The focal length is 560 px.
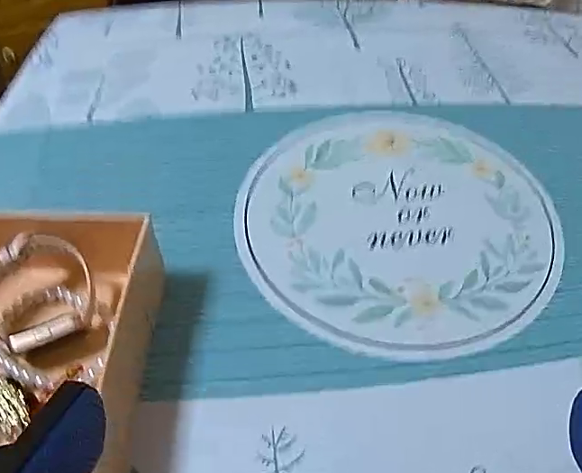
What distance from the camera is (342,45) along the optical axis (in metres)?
0.478

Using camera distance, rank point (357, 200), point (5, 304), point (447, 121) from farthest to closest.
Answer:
point (447, 121)
point (357, 200)
point (5, 304)

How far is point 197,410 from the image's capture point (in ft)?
0.829

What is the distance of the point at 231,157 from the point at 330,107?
0.092m

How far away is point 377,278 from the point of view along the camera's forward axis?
0.994 feet

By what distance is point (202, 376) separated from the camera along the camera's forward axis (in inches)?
10.42

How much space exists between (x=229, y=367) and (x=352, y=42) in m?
0.335

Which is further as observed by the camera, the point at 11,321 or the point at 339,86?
the point at 339,86

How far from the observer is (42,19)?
3.665 feet

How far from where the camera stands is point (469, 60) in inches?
18.31

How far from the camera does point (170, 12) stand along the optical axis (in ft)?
1.757

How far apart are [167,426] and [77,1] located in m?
1.126

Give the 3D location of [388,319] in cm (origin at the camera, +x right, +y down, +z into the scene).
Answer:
(5.1, 4.4, 28.5)

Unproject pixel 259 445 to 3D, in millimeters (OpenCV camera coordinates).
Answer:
(-16, 95, 240)

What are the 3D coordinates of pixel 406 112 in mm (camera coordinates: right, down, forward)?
(88, -95, 409)

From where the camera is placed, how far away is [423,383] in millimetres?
259

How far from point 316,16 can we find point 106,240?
1.133 ft

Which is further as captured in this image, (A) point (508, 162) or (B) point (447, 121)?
(B) point (447, 121)

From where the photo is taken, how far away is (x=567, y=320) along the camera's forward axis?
0.279 m

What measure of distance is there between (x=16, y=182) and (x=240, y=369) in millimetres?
225

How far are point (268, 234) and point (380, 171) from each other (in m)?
0.091

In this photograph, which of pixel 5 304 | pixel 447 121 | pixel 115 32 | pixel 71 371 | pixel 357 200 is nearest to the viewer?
pixel 71 371
